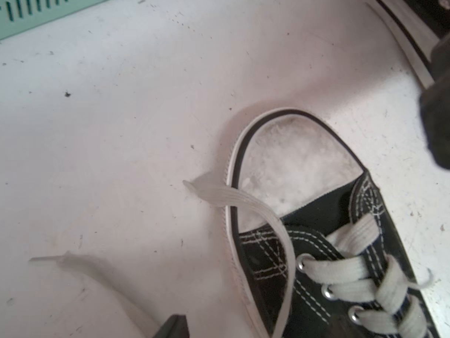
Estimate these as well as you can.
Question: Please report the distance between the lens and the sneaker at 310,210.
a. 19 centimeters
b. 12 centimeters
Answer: b

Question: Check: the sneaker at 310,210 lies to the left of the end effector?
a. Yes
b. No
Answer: b

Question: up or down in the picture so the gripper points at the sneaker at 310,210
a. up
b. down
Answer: a

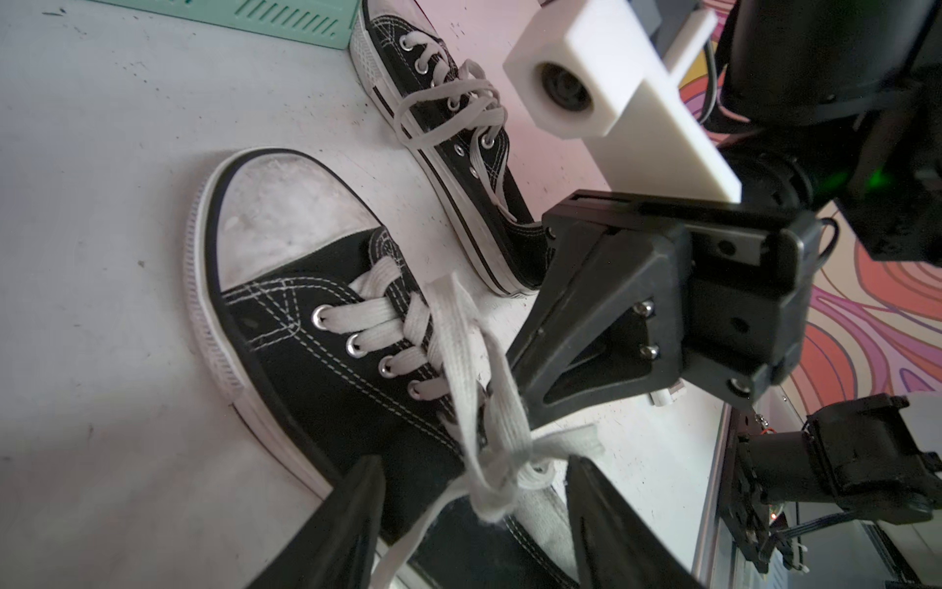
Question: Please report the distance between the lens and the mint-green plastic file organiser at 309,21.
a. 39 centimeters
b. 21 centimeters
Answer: b

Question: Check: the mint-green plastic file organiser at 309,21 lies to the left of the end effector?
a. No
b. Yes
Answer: b

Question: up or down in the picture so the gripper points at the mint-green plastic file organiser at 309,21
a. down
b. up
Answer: b

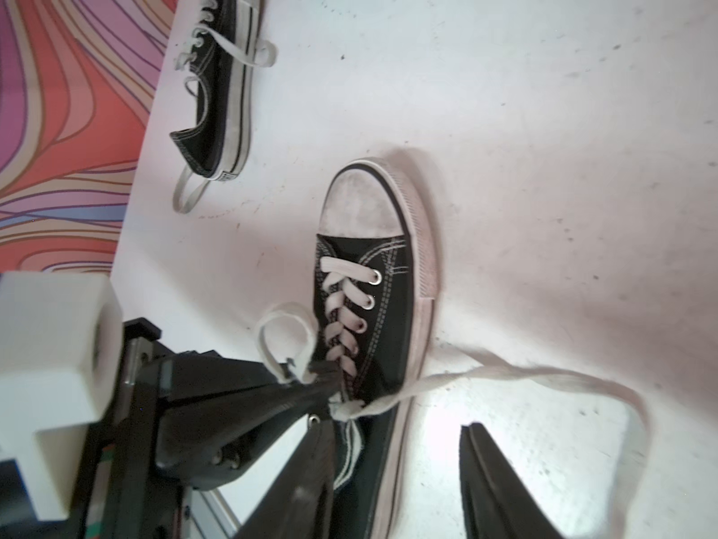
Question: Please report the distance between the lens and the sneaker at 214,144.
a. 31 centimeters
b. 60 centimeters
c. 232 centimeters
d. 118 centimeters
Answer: a

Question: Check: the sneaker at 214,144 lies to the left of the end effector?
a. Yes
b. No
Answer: a

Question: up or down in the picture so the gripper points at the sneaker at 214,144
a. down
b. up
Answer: b

